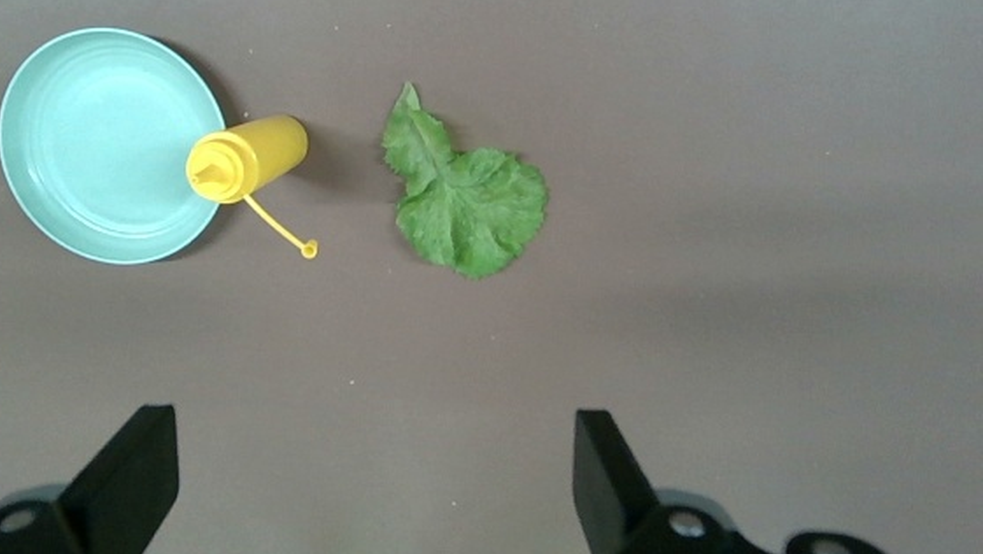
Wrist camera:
(1) Advance the TCP 90cm along its approach direction: would it remain short of the lettuce leaf? (yes/no)
Solution: no
(2) Identify whether the lettuce leaf is left or right of the gripper in the image.
Solution: right
